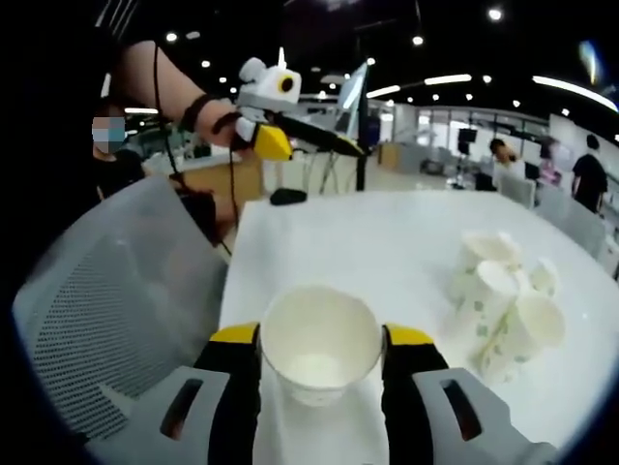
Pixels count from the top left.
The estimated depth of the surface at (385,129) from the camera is 5.223 meters.
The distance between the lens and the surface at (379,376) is 0.144 meters.
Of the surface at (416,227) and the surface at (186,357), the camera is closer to the surface at (186,357).
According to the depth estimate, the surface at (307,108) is 5.305 meters from the camera.
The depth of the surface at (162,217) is 0.192 meters.
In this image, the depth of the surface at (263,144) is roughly 0.187 meters.
